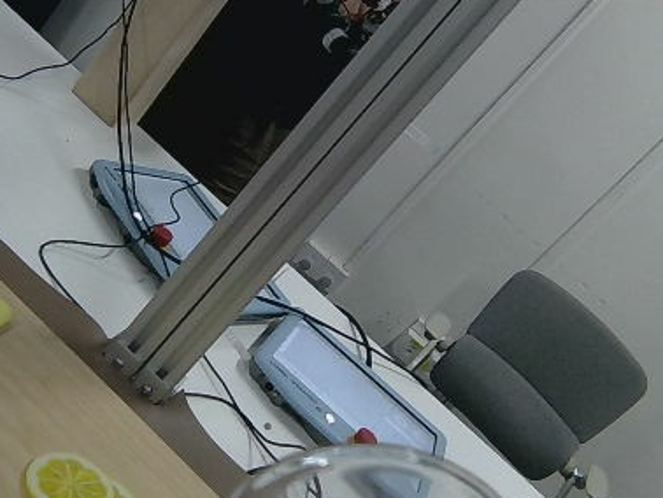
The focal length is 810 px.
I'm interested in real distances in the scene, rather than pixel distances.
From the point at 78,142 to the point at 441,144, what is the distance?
1500mm

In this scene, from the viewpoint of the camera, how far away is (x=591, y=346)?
83.51 inches

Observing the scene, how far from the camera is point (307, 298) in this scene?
1.330 m

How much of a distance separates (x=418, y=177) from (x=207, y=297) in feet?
6.420

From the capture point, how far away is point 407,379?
1.349 m

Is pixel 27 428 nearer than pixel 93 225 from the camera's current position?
Yes

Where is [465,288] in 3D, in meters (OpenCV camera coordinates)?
(0.425, 0.125, 2.605)

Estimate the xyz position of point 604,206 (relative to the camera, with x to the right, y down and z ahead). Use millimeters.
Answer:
(807, -128, 2445)

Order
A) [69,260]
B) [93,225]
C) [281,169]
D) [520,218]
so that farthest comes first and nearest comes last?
[520,218] → [93,225] → [69,260] → [281,169]

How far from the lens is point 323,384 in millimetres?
1083

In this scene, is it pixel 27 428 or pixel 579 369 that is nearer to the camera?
pixel 27 428

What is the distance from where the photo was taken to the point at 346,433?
102.2 cm

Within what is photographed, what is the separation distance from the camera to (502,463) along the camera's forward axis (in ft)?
4.469

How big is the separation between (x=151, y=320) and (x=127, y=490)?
149 mm

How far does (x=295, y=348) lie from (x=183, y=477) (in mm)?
501

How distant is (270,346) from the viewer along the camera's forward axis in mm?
1064

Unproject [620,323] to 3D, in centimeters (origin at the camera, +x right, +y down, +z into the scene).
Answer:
(87.8, 22.6, 252.8)

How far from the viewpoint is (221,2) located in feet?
4.221

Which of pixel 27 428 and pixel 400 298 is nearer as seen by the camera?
pixel 27 428

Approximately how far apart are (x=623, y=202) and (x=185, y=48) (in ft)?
5.186

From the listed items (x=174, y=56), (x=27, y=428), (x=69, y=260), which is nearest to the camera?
(x=27, y=428)

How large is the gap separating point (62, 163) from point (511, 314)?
54.95 inches

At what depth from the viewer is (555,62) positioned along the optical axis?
2372 millimetres
